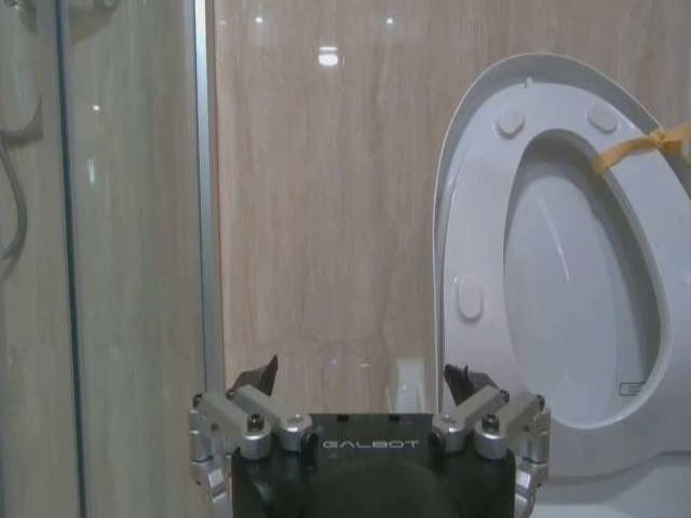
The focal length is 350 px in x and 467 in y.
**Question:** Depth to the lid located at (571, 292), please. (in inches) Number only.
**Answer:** 20.4

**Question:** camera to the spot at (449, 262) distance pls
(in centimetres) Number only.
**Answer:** 45.6

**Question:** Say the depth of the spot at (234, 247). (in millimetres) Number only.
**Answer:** 779

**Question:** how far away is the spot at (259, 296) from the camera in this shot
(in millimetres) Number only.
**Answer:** 778

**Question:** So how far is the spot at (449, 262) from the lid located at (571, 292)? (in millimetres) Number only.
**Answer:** 213

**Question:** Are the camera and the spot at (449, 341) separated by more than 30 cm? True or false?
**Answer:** true

